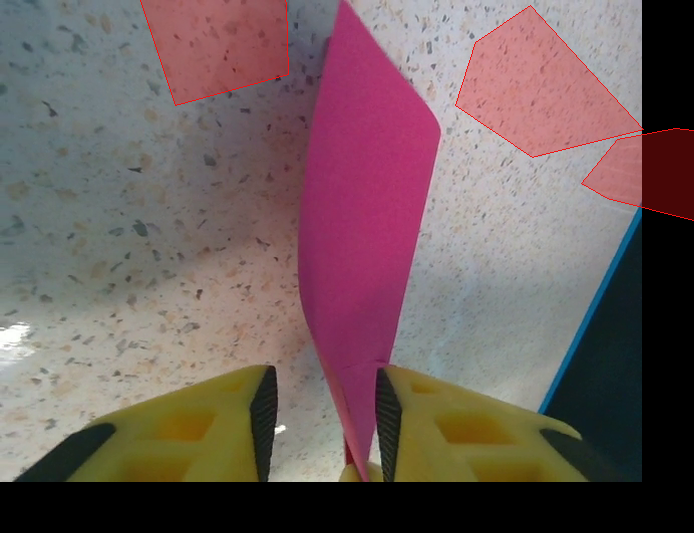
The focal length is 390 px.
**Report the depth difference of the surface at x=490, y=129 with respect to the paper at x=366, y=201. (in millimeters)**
45 mm.

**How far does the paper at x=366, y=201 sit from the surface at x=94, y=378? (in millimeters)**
109 mm.

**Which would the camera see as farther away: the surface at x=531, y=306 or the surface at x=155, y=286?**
The surface at x=531, y=306.

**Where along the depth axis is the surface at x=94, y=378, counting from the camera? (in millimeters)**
112 mm.

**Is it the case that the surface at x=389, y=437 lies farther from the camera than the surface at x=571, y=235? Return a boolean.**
False

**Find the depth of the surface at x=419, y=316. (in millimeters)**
223 mm.

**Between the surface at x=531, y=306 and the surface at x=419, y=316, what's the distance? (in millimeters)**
185 mm.

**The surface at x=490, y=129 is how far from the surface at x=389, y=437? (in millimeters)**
172 mm.

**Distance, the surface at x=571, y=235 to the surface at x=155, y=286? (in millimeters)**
365 mm.

